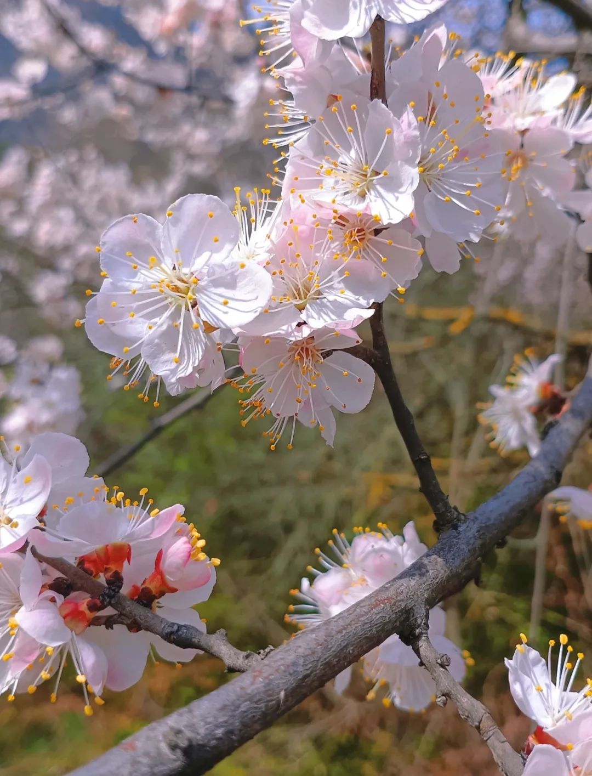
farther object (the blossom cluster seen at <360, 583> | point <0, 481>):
the blossom cluster seen at <360, 583>
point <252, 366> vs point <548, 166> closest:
point <252, 366>
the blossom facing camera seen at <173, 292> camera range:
11.3 centimetres
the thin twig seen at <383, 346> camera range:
11.4 centimetres
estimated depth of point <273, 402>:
12.1 centimetres
